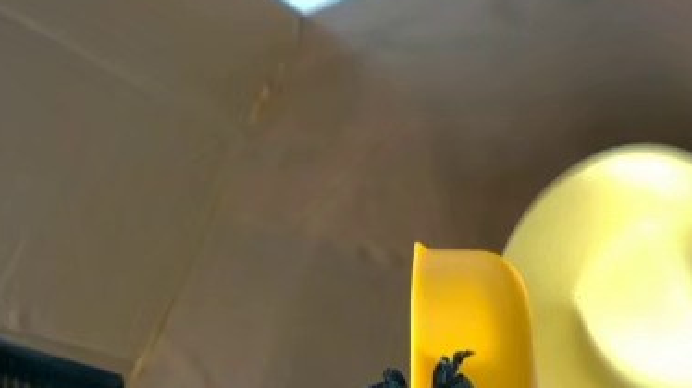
Q: checking depth order, the surface at (272, 93) or the surface at (498, 327) nearer the camera? Answer in a sentence.
A: The surface at (498, 327) is in front.
Q: checking depth order, the surface at (82, 111) or the surface at (272, 387) nearer the camera? Answer in a sentence.
A: The surface at (272, 387) is in front.
Q: checking depth order, the surface at (213, 98) or the surface at (554, 74) nearer the camera? Answer in a sentence.
A: The surface at (554, 74) is in front.
Q: How far is the surface at (235, 381) from where the picture was taken? Answer in a sentence.
A: It's 64.9 centimeters away.
